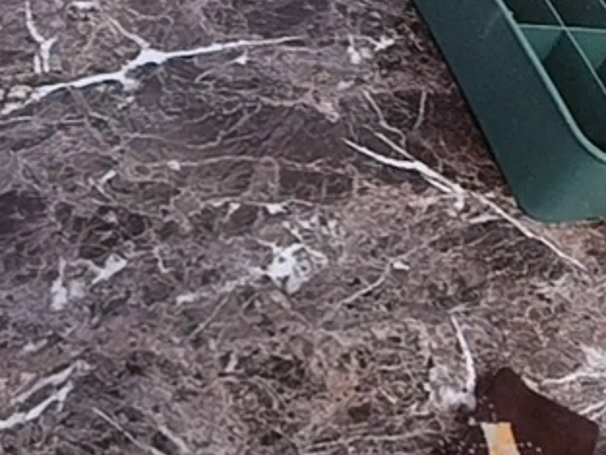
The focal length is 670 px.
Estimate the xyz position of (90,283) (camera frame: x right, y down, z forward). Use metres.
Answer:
(-0.106, 0.027, 0.318)

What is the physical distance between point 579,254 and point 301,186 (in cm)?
18.3

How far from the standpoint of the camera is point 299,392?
1.033 feet

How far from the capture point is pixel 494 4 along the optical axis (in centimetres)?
37.7

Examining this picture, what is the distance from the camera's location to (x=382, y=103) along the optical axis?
1.385 ft

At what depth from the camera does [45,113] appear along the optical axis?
364 mm

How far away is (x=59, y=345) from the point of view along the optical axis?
0.30 m

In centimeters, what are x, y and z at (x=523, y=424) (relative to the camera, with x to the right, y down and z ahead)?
(11.6, 10.1, 32.4)

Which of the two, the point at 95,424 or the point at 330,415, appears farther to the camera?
the point at 330,415

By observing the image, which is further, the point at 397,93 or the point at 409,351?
the point at 397,93

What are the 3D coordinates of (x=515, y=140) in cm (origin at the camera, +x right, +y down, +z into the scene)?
(12.9, -5.4, 39.0)

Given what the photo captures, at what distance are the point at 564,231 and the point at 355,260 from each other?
5.82 inches

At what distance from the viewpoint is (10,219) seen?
0.33m

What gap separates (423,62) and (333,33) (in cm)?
6.5

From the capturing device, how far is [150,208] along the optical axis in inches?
13.68

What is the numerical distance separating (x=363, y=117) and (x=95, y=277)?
19.3 cm

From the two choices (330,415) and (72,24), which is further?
(72,24)

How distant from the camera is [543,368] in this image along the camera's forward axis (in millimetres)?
352

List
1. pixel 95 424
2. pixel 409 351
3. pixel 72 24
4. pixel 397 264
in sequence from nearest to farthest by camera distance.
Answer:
pixel 95 424
pixel 409 351
pixel 397 264
pixel 72 24

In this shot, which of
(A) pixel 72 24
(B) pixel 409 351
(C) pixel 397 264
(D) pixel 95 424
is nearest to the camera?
(D) pixel 95 424

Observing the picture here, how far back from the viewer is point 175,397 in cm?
30.0

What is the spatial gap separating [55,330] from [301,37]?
0.827ft
